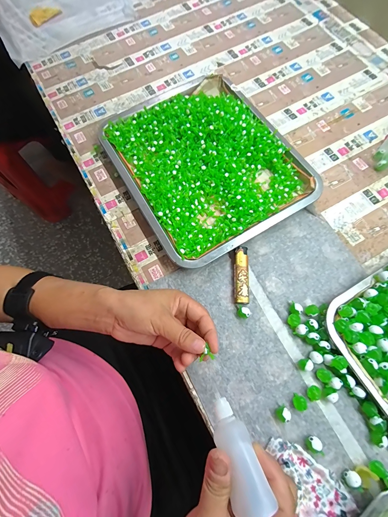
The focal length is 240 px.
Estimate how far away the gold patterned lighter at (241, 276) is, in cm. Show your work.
Edge pixels: (241, 246), (242, 305)
Physical span: about 8.1 cm
Span in pixels = sqrt((242 - 241)^2 + (305 - 246)^2) = 59 px
Depth = focal length * physical span / span in pixels = 240 * 8.1 / 59 = 32.9 cm
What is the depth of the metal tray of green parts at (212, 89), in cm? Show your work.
Edge pixels: (170, 89), (258, 235)
Physical span: about 27.4 cm
Span in pixels = sqrt((258 - 170)^2 + (235 - 89)^2) = 170 px
Depth = focal length * physical span / span in pixels = 240 * 27.4 / 170 = 38.7 cm
